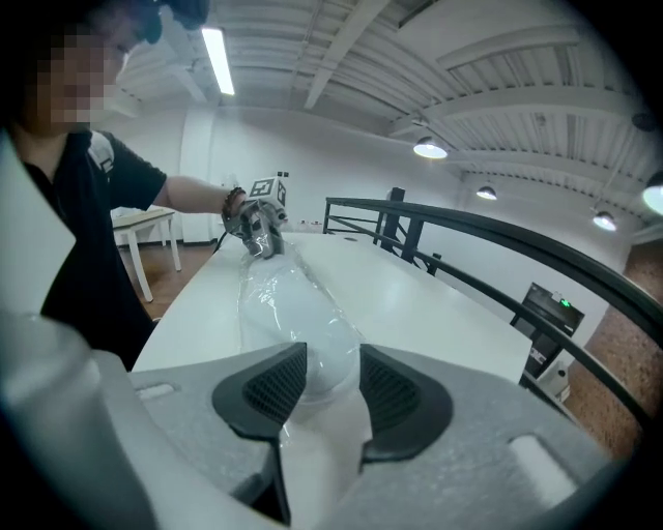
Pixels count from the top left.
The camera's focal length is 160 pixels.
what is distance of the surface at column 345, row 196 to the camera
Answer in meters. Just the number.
3.36
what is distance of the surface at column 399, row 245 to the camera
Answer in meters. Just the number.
0.87
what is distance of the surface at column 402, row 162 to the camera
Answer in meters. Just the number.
3.37
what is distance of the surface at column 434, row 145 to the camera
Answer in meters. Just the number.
1.72
